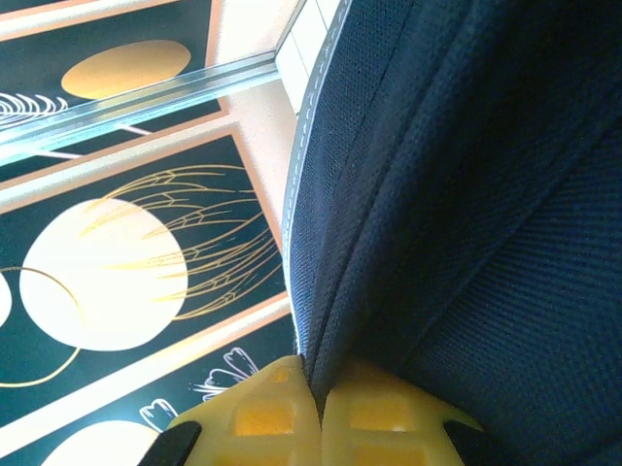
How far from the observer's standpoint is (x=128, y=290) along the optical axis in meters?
0.649

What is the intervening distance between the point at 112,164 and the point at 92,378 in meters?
0.358

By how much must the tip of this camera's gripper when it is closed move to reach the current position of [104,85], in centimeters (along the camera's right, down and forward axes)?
(-30.2, -25.4, 46.0)

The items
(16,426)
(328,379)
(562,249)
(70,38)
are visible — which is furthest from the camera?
(16,426)

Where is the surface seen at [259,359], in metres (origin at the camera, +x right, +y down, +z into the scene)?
(-0.095, 0.230, 0.718)

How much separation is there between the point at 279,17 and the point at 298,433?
0.608 meters

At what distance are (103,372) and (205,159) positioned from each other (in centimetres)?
40.2

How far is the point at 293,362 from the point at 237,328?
0.649 meters

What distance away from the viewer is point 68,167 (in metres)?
0.615

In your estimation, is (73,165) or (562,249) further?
(73,165)

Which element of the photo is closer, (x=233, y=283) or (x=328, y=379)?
(x=328, y=379)

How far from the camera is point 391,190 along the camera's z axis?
0.063 metres

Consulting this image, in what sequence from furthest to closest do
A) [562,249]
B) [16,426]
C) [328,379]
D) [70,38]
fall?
1. [16,426]
2. [70,38]
3. [328,379]
4. [562,249]

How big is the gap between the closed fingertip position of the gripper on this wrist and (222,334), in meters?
0.642

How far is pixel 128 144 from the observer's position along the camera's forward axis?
640mm

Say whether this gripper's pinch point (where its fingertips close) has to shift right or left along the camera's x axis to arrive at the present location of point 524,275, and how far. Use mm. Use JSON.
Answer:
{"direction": "right", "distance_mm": 30}

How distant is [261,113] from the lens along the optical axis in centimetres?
70.5

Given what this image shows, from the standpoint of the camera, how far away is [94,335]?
63.5 centimetres

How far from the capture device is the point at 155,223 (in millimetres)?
658

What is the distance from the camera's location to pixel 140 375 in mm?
659

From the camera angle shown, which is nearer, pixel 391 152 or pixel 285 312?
pixel 391 152

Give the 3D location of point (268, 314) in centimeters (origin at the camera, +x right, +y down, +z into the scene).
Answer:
(-7.9, 14.4, 72.0)

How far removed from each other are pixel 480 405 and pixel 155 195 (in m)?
0.669

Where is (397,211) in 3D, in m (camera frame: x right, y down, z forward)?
(0.014, -0.004, 0.063)

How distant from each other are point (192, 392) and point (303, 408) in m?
0.700

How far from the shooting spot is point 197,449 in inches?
2.18

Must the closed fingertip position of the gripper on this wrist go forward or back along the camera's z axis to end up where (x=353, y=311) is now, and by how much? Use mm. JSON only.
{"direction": "back", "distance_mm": 22}
